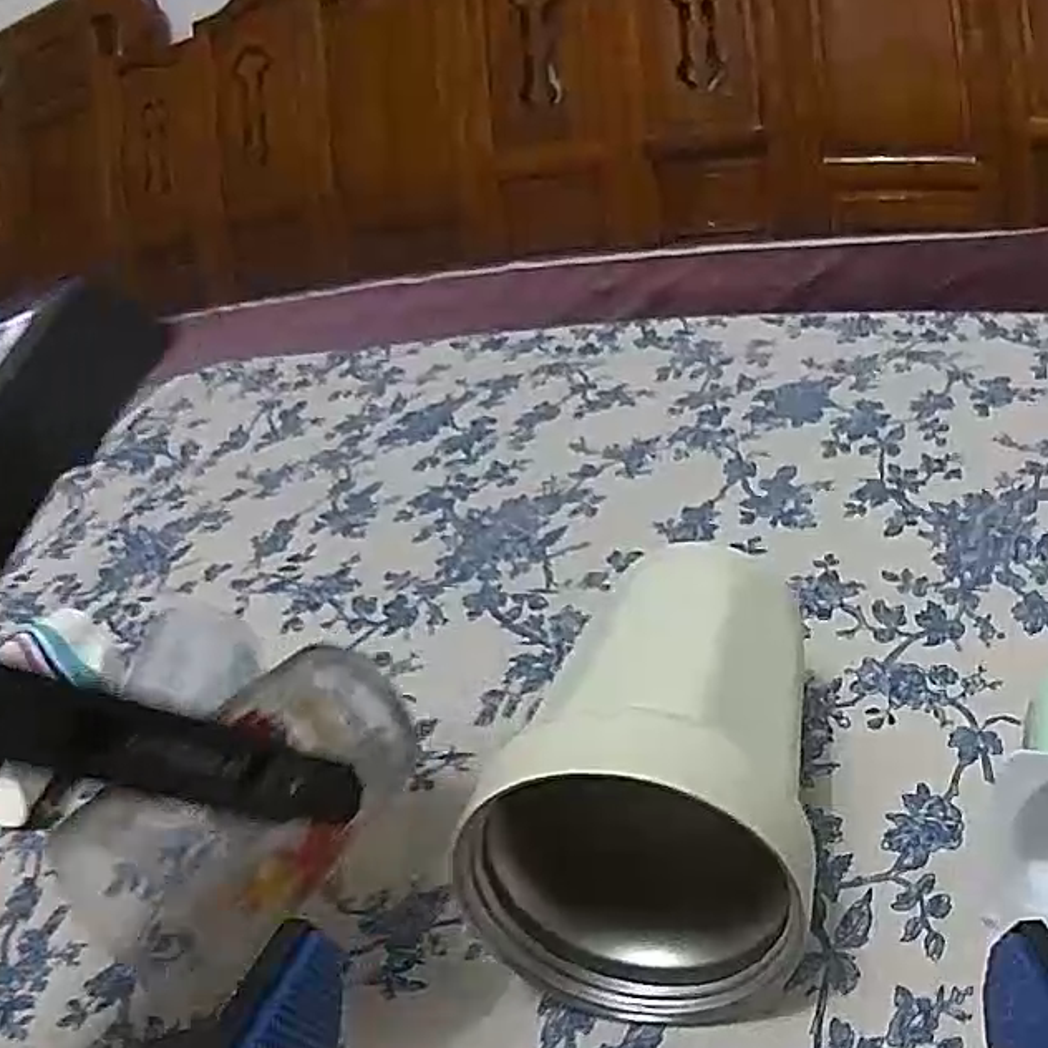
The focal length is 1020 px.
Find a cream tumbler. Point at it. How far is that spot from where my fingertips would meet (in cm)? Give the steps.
Where the fingertips would meet: at (671, 956), depth ~ 12.9 cm
Cream tumbler: at (635, 848), depth ~ 28.2 cm
Ahead = object depth - fingertip depth = 28.2 - 12.9 = 15.3 cm
Right of the fingertips ~ -0.9 cm
Down from the fingertips ~ 1.2 cm
Distance = sqrt(ahead**2 + right**2 + down**2) = sqrt(15.3**2 + (-0.9)**2 + 1.2**2) = 15.4 cm
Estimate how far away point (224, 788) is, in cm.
19.2
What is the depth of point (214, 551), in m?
0.54
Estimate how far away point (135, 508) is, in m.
0.59
